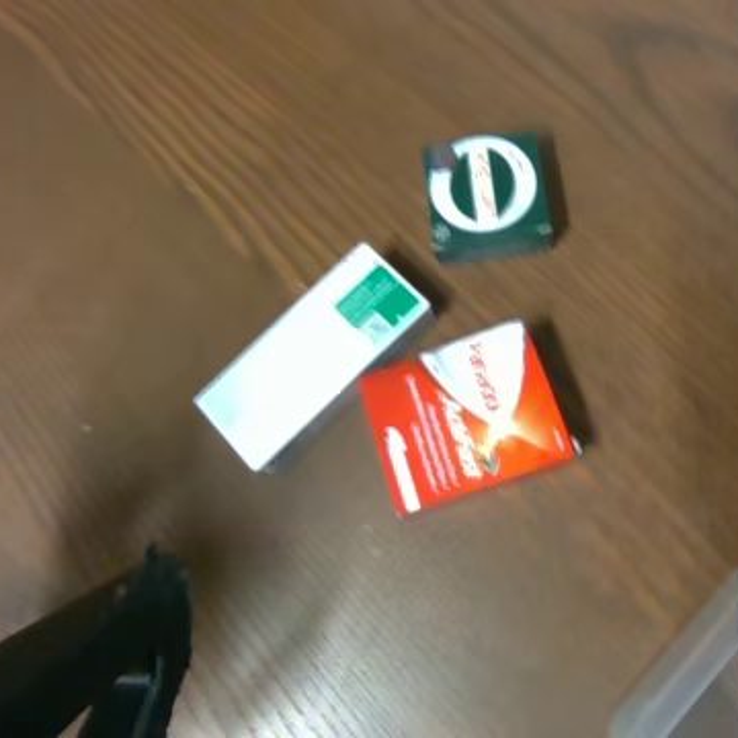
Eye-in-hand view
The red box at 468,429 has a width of 8.6 centimetres.
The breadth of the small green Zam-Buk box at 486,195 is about 6.0 centimetres.
